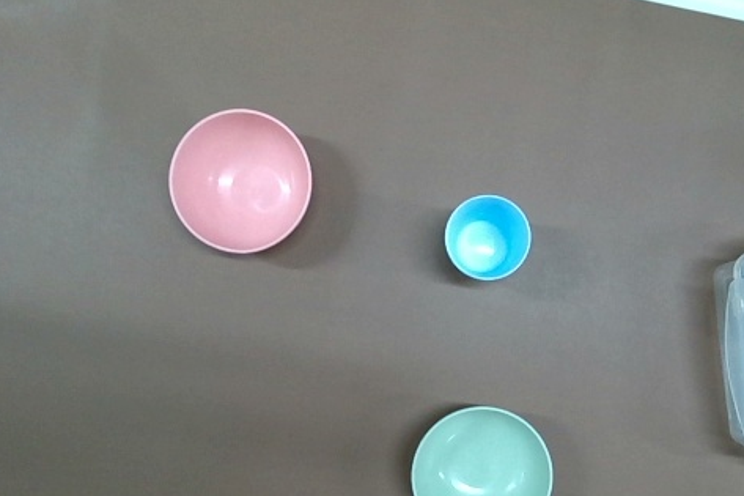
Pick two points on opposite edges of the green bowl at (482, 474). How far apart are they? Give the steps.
Real span ≈ 14.0 cm
Endpoints: (412, 476), (552, 476)
Apparent span = 552 - 412 = 140 px
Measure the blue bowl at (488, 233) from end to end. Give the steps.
Real span ≈ 8.2 cm
Endpoints: (445, 237), (530, 237)
Apparent span = 530 - 445 = 85 px
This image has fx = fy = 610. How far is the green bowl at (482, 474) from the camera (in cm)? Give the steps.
Depth = focal length · real span / apparent span = 610 · 14.0 / 140 = 61.0 cm
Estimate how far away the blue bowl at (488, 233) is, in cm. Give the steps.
Depth = focal length · real span / apparent span = 610 · 8.2 / 85 = 58.8 cm
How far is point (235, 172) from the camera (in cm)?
60.4
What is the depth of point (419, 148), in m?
0.62
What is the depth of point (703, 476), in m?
0.63
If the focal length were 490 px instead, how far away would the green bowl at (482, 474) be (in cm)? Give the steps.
Depth = focal length · real span / apparent span = 490 · 14.0 / 140 = 49.0 cm
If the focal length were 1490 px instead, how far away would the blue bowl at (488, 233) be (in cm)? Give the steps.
Depth = focal length · real span / apparent span = 1490 · 8.2 / 85 = 143.7 cm
